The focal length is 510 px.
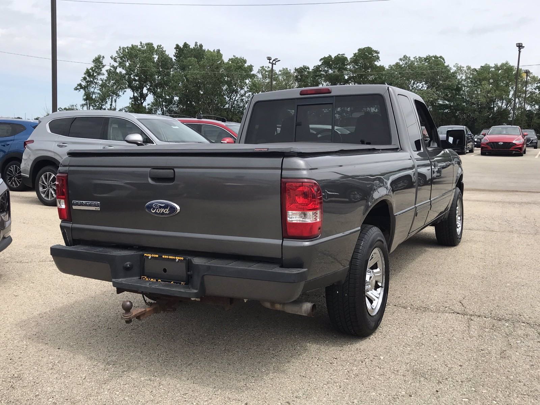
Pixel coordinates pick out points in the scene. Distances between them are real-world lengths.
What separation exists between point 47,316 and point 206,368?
1.74 metres

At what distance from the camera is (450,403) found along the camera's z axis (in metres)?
2.89

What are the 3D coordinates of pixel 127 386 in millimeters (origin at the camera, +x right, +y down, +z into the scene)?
(-868, 1118, 3094)

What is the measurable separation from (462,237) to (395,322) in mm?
4034

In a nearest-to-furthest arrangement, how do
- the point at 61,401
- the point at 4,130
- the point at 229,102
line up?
the point at 61,401
the point at 4,130
the point at 229,102

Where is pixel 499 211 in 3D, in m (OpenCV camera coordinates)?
(4.59, 0.17, 10.18)

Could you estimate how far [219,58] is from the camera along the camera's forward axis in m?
74.2

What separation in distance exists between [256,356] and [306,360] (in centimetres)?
35

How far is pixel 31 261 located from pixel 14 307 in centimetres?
156

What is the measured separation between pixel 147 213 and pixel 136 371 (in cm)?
103

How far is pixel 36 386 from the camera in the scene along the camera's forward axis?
3.08 meters

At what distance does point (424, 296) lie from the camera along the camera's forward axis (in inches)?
189

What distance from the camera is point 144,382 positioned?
3.14 m

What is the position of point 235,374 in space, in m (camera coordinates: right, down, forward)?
(-0.22, 1.10, 3.24)

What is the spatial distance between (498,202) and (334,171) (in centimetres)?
952

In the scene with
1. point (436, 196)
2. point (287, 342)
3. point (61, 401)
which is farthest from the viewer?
point (436, 196)

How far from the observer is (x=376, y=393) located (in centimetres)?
299

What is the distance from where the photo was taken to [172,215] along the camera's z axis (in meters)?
3.25

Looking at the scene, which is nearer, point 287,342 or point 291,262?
point 291,262

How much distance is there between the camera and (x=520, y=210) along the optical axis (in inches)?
402

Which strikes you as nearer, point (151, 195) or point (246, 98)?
point (151, 195)

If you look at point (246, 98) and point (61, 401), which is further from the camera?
point (246, 98)

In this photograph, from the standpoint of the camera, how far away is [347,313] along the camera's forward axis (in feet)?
11.7
